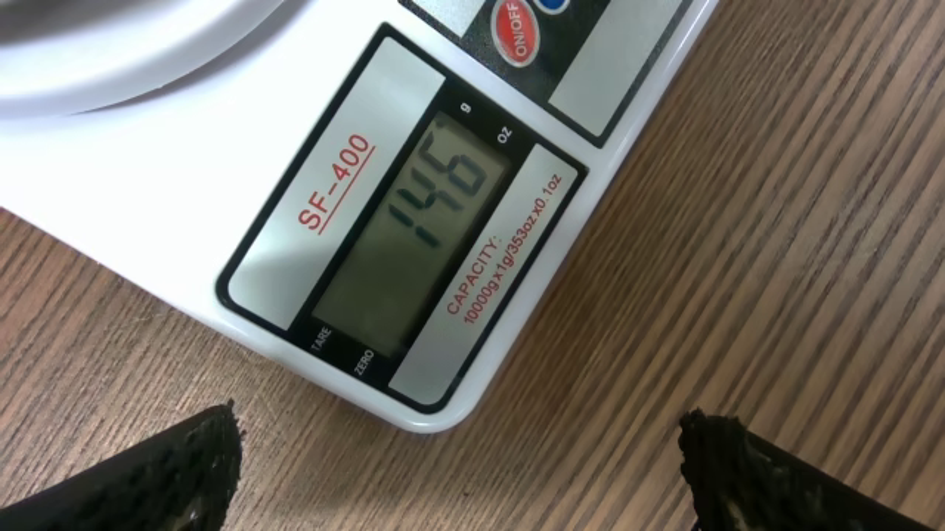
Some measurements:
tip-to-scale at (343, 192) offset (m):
left by 0.027, up by 0.042, forward by 0.027
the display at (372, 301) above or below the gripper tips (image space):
above
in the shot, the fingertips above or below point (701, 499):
above
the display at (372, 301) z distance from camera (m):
0.104
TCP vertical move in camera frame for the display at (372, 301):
up
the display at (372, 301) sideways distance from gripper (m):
left by 0.021
